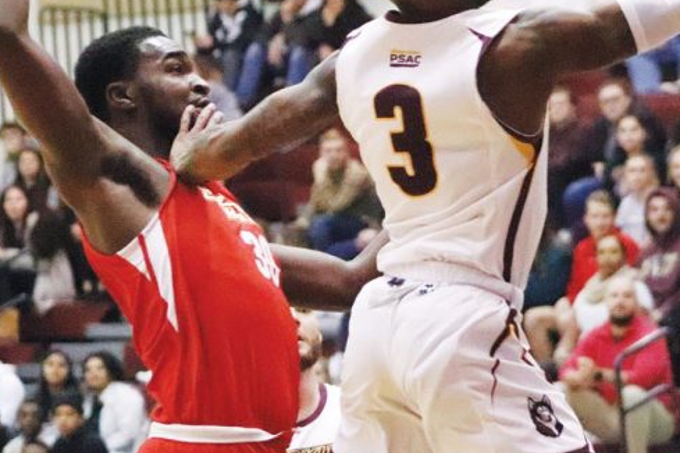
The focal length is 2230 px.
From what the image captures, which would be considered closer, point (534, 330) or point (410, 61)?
point (410, 61)

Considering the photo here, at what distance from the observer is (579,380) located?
39.8ft

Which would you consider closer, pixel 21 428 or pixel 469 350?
pixel 469 350

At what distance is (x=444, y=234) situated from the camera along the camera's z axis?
5060 millimetres

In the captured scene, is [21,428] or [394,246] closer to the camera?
[394,246]

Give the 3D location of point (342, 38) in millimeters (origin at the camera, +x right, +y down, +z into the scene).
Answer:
(20, -1441, 17025)

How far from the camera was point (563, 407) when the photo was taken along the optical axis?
5088 mm

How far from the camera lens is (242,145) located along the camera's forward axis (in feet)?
17.2

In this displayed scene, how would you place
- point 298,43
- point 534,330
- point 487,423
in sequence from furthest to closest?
point 298,43
point 534,330
point 487,423

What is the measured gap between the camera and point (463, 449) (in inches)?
197

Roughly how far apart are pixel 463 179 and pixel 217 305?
26.9 inches

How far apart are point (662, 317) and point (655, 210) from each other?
64 centimetres

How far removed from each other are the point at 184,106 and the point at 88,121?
1.40 ft

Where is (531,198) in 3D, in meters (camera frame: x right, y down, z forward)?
(0.44, -0.06, 5.06)

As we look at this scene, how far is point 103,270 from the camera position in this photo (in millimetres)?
5423

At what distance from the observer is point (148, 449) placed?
529 cm

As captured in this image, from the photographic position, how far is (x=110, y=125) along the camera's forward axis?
18.3 feet

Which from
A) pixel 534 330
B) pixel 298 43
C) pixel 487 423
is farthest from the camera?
pixel 298 43

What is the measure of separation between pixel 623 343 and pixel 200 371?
7361 millimetres

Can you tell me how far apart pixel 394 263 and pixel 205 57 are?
42.6ft

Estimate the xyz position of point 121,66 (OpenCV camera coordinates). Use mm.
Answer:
(-543, -400, 5558)

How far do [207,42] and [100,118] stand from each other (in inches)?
509

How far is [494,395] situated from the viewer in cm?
498
